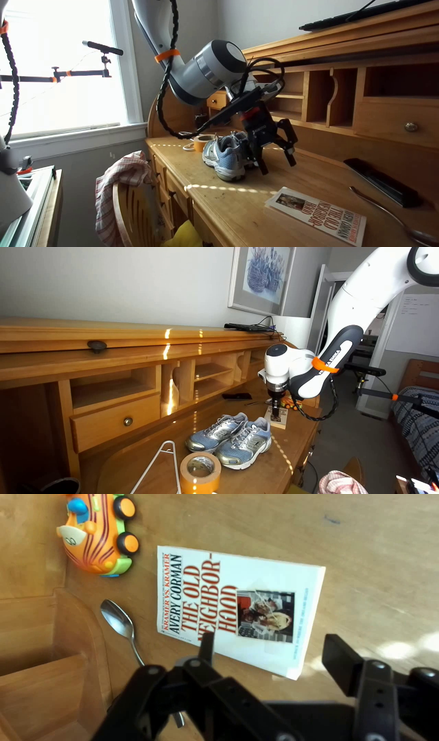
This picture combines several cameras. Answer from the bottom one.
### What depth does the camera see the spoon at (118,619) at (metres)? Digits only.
0.359

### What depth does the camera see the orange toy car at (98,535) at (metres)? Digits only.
0.299

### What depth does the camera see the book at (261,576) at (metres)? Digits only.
0.235

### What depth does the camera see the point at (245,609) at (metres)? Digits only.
0.250

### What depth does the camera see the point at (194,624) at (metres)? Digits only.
0.288

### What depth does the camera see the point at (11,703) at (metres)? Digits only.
0.338

